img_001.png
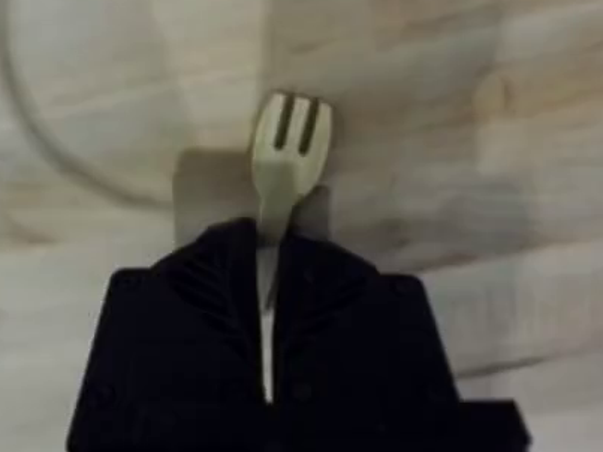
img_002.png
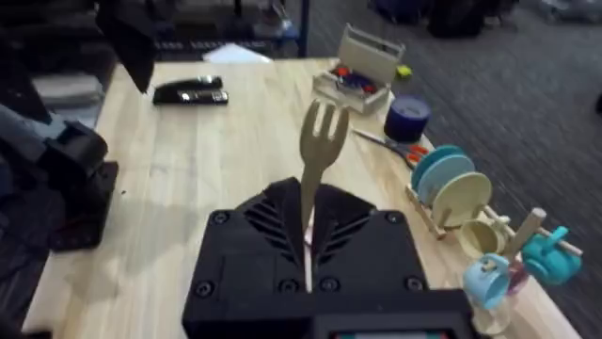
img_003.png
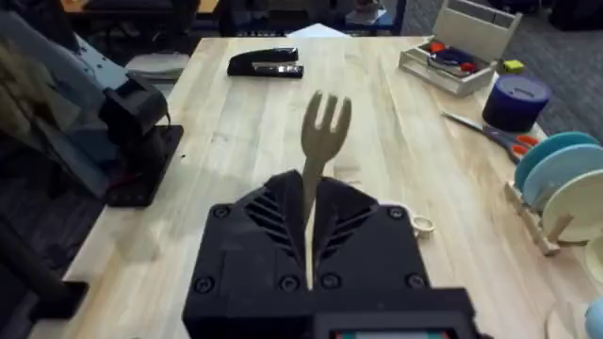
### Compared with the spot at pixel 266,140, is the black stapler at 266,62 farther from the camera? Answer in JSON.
{"estimate": true}

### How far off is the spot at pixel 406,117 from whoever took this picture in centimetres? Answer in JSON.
{"estimate_cm": 69.8}

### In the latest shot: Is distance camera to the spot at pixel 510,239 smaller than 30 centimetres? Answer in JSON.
{"estimate": false}

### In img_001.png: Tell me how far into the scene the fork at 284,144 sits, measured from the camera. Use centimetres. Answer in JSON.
{"estimate_cm": 20.1}

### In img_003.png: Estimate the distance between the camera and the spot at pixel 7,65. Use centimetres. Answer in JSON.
{"estimate_cm": 115.1}

